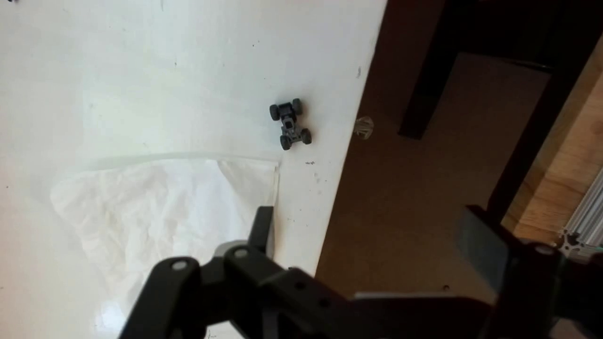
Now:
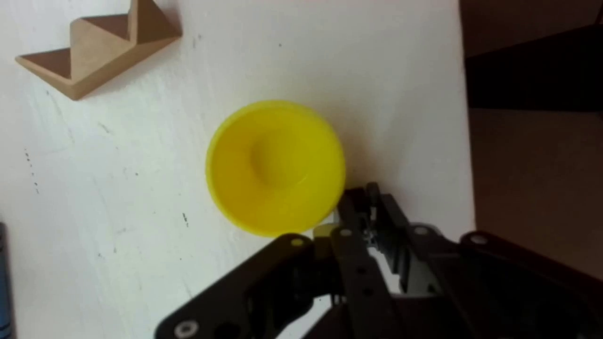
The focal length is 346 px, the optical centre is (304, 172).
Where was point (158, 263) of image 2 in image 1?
out of view
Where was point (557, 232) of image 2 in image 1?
[483, 203]
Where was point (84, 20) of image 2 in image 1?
out of view
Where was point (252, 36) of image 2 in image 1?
out of view
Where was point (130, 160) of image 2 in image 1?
out of view
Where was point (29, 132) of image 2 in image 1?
out of view
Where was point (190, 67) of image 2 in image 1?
out of view
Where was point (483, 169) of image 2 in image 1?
[449, 125]
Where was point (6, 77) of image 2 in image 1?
out of view
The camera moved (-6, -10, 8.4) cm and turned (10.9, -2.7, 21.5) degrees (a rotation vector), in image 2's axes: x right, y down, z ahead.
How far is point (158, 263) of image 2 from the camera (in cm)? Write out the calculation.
Same point in image 1: out of view, so can't triangulate
Depth ≈ 18.9 cm
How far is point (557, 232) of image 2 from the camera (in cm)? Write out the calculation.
Same point in image 1: (483, 203)
Lens distortion: small
Without the rotation = (483, 203) rotated by (-10.9, 2.7, -21.5) degrees = (518, 196)
Parallax in x = 518 − 557 = -39 px
Pixels from centre = 518 − 304 = 214 px
Depth = (focal length × move right − pixels from centre × move ahead) ÷ parallax = (346 × (-6) − 214 × 8.4) ÷ (-39) = (-2076 − 1797.6) ÷ (-39) = -3873.6 ÷ (-39) = 99.3 cm
